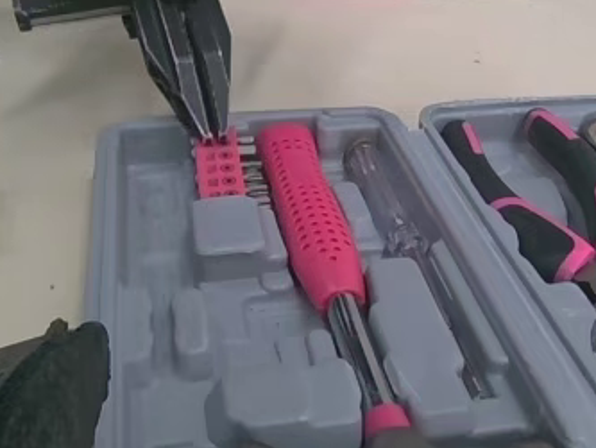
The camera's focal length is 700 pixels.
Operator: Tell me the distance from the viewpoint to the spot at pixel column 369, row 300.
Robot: That's 211 millimetres.
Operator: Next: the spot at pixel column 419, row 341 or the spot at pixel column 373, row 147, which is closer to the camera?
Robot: It looks like the spot at pixel column 419, row 341 is nearer.
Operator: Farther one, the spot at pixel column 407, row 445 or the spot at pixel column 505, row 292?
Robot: Looks like the spot at pixel column 505, row 292.
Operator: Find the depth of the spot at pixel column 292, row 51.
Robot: I'd say 388 millimetres.
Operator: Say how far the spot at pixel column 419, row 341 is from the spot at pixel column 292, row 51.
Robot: About 238 millimetres, straight-line.
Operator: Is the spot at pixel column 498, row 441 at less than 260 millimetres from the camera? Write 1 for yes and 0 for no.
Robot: 1
